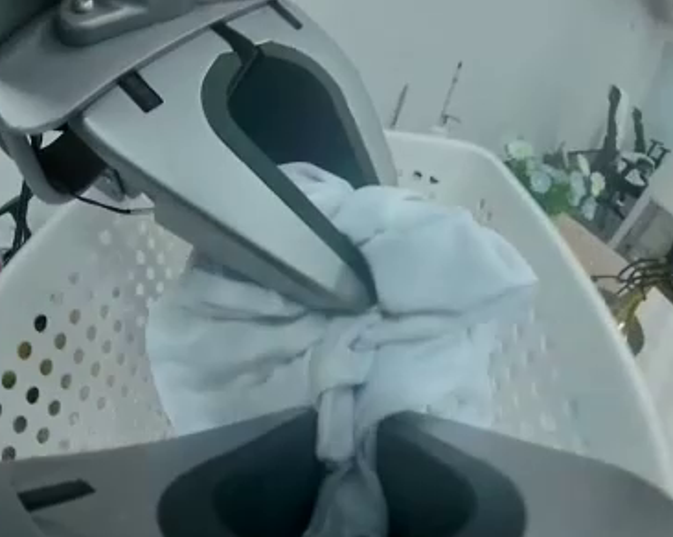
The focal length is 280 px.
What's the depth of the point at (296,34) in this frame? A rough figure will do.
8 cm

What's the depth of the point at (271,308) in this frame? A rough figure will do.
9 cm

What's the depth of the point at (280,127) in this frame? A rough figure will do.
11 cm

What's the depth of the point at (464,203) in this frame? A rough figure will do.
20 cm

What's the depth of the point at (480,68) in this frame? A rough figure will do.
149 cm

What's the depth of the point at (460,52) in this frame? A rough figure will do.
136 cm

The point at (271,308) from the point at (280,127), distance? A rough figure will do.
8 cm

